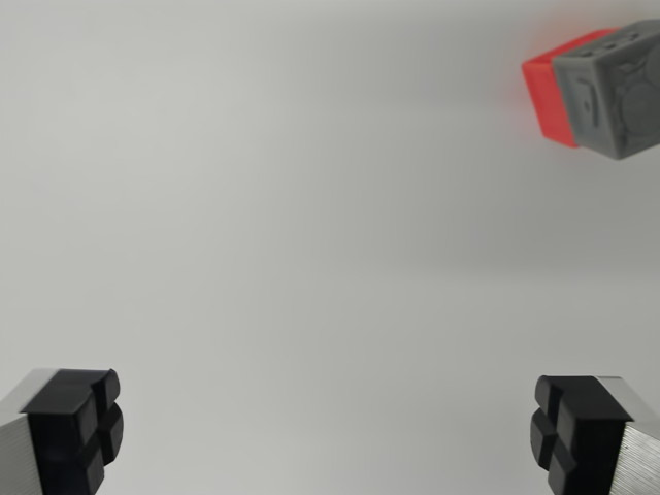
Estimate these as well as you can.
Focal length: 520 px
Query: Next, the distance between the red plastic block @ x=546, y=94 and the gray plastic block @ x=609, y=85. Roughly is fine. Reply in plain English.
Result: The distance is about 7 cm.
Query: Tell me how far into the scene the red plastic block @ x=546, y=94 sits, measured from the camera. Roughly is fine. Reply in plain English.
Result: Close to 33 cm.
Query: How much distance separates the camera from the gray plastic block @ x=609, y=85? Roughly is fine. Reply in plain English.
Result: Close to 26 cm.
